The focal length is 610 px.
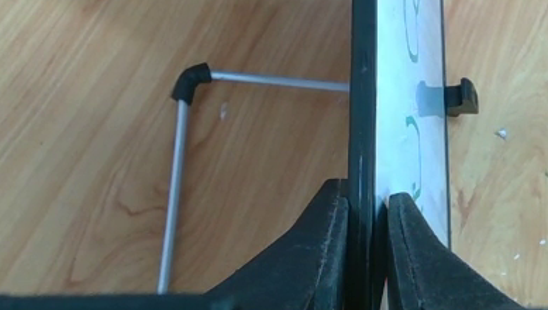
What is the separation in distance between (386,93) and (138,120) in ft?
0.678

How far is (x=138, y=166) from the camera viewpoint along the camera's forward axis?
0.321 metres

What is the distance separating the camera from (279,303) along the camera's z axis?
3.08 inches

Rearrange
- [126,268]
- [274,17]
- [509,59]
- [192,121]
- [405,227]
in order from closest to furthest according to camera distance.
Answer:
[405,227]
[126,268]
[192,121]
[274,17]
[509,59]

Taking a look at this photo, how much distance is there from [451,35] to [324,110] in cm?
10.5

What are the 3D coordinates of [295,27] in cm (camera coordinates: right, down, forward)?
(1.3, -7.5, 35.9)

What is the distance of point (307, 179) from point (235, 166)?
0.039m

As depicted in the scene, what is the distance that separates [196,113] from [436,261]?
252 mm

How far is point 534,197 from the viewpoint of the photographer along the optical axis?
361 millimetres

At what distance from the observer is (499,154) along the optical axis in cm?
36.4

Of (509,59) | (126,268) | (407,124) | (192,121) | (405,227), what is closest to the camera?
(405,227)

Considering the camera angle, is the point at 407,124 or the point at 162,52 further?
the point at 162,52

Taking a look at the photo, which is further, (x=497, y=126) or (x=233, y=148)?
(x=497, y=126)

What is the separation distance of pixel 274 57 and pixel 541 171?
183mm

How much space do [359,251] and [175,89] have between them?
228 mm

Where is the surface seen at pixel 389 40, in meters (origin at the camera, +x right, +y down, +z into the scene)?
(0.029, -0.029, 0.150)

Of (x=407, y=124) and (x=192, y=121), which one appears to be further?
(x=192, y=121)

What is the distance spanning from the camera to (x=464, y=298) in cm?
7.9

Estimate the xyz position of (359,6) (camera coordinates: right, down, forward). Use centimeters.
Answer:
(2.0, -3.5, 13.9)

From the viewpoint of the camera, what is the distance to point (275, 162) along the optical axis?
33.5 cm

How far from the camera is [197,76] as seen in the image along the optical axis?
1.095 feet

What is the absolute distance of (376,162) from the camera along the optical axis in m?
0.130

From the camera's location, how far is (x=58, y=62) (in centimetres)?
32.7
